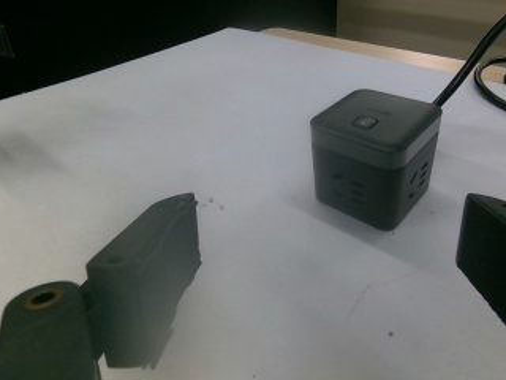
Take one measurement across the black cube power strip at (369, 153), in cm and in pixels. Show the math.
Actual size ≈ 7.8 cm
Edge pixels: (357, 217), (382, 93)
Apparent size = √((382 − 357)² + (217 − 93)²) = 126 px
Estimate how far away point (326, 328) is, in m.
0.159
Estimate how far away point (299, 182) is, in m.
0.245
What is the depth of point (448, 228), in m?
0.199
